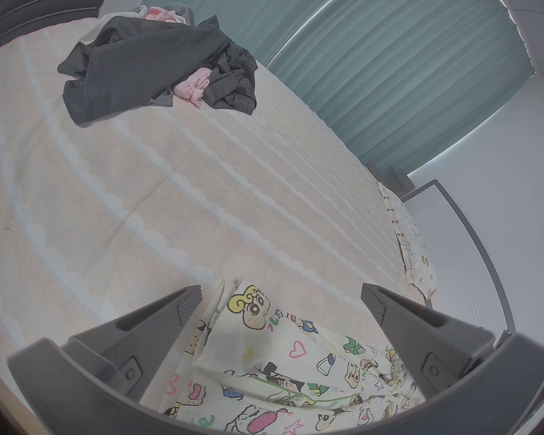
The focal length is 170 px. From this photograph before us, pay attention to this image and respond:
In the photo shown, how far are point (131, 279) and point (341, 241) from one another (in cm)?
37.1

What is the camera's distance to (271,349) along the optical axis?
0.144m

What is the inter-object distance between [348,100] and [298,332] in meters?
1.568

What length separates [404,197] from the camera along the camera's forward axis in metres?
1.307

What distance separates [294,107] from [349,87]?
781 millimetres

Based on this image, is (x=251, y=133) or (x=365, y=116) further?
(x=365, y=116)

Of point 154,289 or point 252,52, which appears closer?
point 154,289

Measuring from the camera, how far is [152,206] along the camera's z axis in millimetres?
159

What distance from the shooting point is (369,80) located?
38.18 inches

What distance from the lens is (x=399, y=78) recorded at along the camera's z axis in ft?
2.849

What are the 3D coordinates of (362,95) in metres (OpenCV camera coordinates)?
(0.732, -0.983, 1.070)

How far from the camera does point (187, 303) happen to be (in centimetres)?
7.9

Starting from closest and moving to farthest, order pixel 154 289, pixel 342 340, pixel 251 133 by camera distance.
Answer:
1. pixel 154 289
2. pixel 342 340
3. pixel 251 133

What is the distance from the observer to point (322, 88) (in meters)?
1.114

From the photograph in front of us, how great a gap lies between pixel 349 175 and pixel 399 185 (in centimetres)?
108.6

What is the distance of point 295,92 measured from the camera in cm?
118.7

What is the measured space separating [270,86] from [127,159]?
0.772 metres

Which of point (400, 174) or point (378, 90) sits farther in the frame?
point (400, 174)

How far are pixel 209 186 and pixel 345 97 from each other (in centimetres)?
146.7

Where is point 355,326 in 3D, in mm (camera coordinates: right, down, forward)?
(151, 205, 266)

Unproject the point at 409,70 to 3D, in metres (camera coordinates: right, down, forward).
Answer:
(1.075, -1.136, 0.792)

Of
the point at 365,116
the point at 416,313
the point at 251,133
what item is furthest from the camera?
the point at 365,116

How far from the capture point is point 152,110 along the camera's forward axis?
205 millimetres
